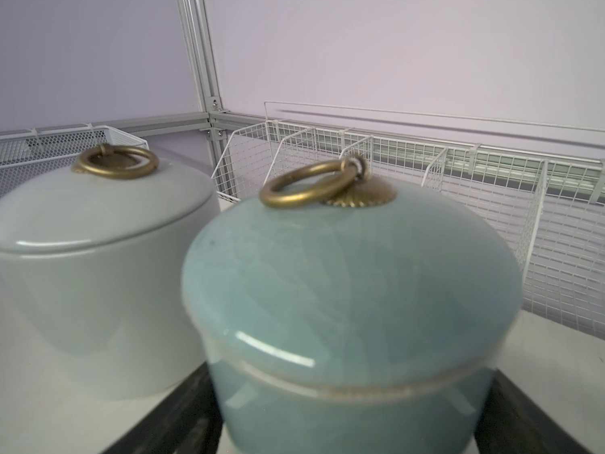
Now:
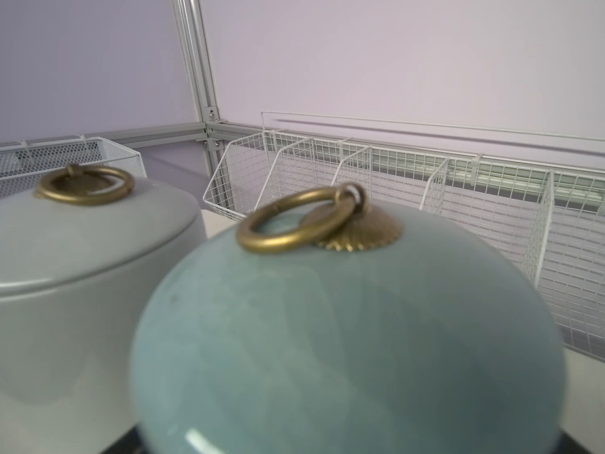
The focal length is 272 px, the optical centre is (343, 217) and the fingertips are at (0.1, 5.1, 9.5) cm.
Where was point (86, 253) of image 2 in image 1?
[122, 219]
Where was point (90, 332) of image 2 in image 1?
[125, 289]
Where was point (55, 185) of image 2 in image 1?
[91, 161]
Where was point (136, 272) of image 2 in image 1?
[164, 238]
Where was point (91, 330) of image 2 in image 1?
[126, 287]
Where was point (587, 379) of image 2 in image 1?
[566, 345]
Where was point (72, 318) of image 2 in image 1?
[111, 275]
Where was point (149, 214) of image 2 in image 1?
[172, 189]
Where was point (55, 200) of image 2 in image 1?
[92, 173]
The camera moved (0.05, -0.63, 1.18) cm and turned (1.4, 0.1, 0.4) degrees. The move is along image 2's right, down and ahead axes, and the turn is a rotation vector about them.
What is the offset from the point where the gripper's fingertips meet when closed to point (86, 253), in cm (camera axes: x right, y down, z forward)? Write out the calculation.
In image 1: (122, 219)
Lens distortion: small
Corrected for the turn = (122, 219) rotated by (-1.4, -0.1, -0.4) degrees = (121, 227)
Shift in x = 121 − 86 = 35 px
Pixels from centre = 121 − 343 = -222 px
Depth = (focal length × move right − pixels from centre × move ahead) / shift = (272 × 0.05 − (-222) × 1.18) / 35 = (13.6 − (-261.96)) / 35 = 275.56 / 35 = 7.9 cm
Right of the camera = (x − centre x) × depth / focal length = (86 − 343) × 7.9 / 272 = -7.5 cm
Down from the camera = (y − centre y) × depth / focal length = (253 − 217) × 7.9 / 272 = 1.0 cm
Offset = (right, down, depth) − fingertips = (-7.5, 1.0, 7.9) − (0.1, 5.1, 9.5) = (-7.6, -4.1, -1.6) cm
Would the fingertips close on that exact spot? no
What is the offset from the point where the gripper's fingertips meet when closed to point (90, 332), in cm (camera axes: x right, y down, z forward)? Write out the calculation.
In image 1: (125, 289)
Lens distortion: small
Corrected for the turn = (125, 289) rotated by (-1.4, -0.1, -0.4) degrees = (123, 298)
Shift in y = 298 − 332 = -34 px
Pixels from centre = 298 − 217 = 81 px
Depth = (focal length × move down − pixels from centre × move ahead) / shift = (272 × (-0.63) − 81 × 1.18) / (-34) = (-171.36 − 95.58) / (-34) = -266.94 / (-34) = 7.9 cm
Right of the camera ≈ -7.4 cm
Down from the camera ≈ 3.1 cm
Offset = (right, down, depth) − fingertips = (-7.4, 3.1, 7.9) − (0.1, 5.1, 9.5) = (-7.5, -2.0, -1.6) cm
Would the fingertips close on that exact spot? no
